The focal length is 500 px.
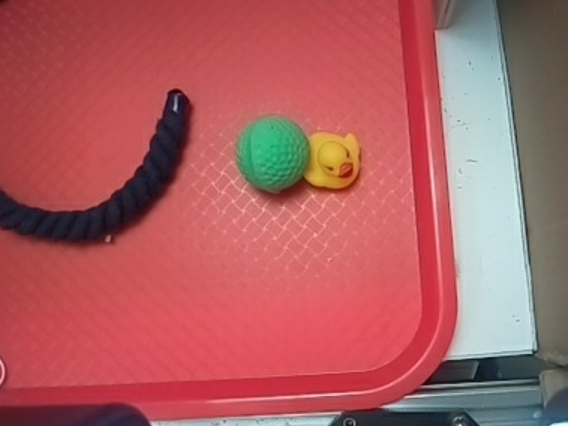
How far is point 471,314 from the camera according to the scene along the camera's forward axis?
27.8 centimetres

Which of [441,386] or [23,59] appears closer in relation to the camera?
[441,386]

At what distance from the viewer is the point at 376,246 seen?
11.33 inches

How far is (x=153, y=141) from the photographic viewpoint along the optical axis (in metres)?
0.293

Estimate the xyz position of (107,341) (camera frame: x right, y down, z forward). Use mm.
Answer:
(-106, 76, 297)

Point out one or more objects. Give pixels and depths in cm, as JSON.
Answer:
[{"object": "yellow duck", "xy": [331, 159], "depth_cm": 27.1}, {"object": "red tray", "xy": [418, 114], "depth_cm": 29.1}]

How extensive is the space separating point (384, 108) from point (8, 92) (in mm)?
242

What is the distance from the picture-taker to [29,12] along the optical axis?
0.341m

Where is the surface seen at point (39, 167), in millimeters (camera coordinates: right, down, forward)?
(-153, -29, 322)

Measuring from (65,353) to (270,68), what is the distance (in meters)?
0.213

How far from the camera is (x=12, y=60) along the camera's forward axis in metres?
0.337

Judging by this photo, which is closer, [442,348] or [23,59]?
[442,348]

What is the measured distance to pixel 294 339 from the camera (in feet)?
0.931

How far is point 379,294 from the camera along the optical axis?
283 millimetres

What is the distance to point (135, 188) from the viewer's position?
29.4 cm

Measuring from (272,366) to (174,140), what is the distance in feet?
0.468

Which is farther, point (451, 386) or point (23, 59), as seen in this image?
point (23, 59)

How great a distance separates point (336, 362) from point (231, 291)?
7.4cm
